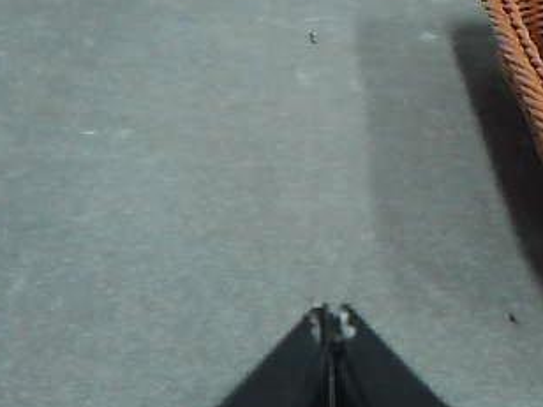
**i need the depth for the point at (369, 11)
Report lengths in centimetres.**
53.5 cm

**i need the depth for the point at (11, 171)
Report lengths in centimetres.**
36.8 cm

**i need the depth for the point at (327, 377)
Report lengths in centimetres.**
11.4 cm

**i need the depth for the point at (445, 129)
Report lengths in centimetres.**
40.7 cm

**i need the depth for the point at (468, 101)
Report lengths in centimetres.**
43.3 cm

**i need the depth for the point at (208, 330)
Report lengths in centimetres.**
28.9 cm

